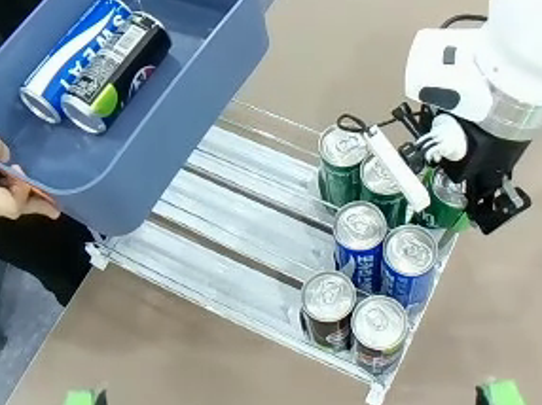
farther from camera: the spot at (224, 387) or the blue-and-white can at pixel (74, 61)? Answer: The spot at (224, 387).
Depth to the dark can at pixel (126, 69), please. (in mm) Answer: About 598 mm.
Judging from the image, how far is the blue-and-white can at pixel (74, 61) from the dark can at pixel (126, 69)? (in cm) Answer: About 5.2 cm.
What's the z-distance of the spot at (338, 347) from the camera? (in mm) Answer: About 694 mm.
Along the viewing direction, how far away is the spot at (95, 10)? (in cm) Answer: About 63.3 cm.
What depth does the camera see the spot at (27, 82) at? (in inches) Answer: About 23.7 in.
